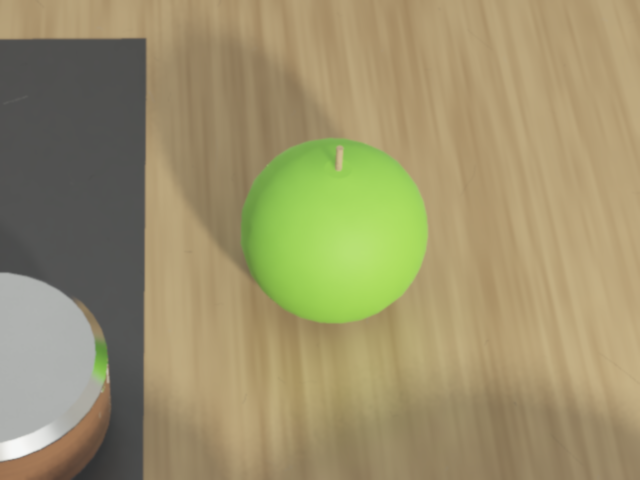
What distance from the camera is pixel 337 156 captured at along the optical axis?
646mm

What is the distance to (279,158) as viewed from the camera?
0.667 meters

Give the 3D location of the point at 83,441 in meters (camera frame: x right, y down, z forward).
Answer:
(-0.080, 0.068, 0.620)

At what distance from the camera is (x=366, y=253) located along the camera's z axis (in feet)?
2.113

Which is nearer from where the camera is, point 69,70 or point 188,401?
point 188,401

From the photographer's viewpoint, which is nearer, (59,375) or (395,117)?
(59,375)

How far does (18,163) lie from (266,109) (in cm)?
10.6

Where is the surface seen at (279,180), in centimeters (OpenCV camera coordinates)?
(-1.5, -2.1, 65.4)

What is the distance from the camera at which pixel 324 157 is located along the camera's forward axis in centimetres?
65.7

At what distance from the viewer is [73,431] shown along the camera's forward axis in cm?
61.0

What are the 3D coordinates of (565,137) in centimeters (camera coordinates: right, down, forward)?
(10.2, -4.3, 76.2)

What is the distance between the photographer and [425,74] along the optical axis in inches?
30.93

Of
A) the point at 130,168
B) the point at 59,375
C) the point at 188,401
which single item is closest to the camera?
the point at 59,375

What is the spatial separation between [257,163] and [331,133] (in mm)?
36

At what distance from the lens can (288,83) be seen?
2.552ft

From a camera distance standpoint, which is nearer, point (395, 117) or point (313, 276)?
point (313, 276)

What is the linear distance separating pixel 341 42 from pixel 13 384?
25.4 cm

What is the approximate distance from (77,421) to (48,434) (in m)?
0.011

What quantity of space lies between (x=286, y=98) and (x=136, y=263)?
0.369 ft

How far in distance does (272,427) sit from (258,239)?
0.221ft

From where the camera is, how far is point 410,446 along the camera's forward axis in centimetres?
64.8

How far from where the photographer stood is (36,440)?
601 millimetres

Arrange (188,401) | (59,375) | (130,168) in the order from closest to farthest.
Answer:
(59,375)
(188,401)
(130,168)
